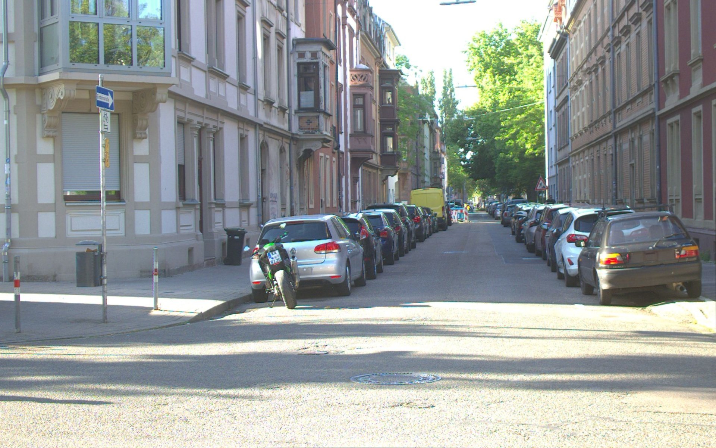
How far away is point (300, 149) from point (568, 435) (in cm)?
3680

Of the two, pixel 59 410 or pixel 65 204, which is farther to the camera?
pixel 65 204

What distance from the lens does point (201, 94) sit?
95.5ft

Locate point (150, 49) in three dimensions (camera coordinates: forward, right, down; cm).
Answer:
(2501, -402, -330)

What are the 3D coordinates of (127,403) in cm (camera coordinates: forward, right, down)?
(1019, -182, 146)

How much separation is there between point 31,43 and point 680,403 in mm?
18271

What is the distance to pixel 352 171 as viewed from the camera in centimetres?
6281

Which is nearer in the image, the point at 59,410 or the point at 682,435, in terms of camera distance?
the point at 682,435

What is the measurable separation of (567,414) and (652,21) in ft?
114

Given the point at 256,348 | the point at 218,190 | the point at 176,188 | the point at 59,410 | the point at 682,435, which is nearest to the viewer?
the point at 682,435

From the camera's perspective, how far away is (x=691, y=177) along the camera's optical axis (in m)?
35.3

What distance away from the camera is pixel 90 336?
16.8m

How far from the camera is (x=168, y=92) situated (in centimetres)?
2527

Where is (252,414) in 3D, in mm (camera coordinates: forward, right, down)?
(9383, -760, 1422)

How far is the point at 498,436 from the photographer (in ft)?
27.6

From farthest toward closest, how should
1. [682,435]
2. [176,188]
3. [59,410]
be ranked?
[176,188] → [59,410] → [682,435]

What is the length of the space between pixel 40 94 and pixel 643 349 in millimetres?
14888

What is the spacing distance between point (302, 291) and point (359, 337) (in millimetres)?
4343

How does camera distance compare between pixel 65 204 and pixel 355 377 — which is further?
pixel 65 204

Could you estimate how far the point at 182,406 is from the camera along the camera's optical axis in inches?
394

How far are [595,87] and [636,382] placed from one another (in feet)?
184

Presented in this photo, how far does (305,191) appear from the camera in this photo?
45214 millimetres

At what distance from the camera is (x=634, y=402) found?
32.3ft
